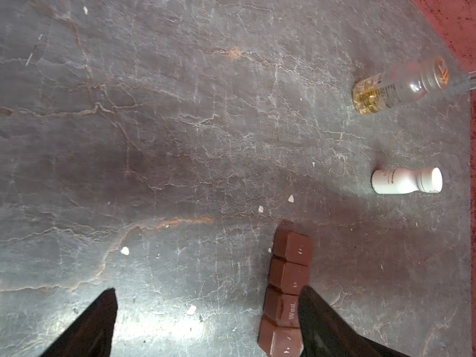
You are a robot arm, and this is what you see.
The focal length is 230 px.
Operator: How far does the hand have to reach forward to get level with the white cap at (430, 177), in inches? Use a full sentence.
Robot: For the fingertips to be even with the white cap at (430, 177), the arm must advance 7.8 inches.
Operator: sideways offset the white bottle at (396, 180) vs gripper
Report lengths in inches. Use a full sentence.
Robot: In the left-right direction, the white bottle at (396, 180) is displaced from the claw by 10.9 inches right.
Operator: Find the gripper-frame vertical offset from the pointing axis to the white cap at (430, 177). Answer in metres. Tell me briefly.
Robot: It's 0.054 metres down in the gripper's frame.
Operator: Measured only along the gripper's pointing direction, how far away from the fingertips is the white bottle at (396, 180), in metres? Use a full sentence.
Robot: Depth-wise, along the approach, the white bottle at (396, 180) lies in front of the fingers by 0.224 metres.
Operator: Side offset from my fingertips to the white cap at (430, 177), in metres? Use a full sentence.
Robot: The arm's lateral step to align the jaws with the white cap at (430, 177) is 0.295 metres right.
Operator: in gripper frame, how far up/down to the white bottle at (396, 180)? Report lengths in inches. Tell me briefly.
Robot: Shift 2.9 inches down.
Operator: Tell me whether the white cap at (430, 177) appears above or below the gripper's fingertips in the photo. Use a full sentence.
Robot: In the photo, the white cap at (430, 177) is above the gripper's fingertips.
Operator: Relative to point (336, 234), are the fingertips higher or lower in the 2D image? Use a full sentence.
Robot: The fingertips are lower in the 2D image.
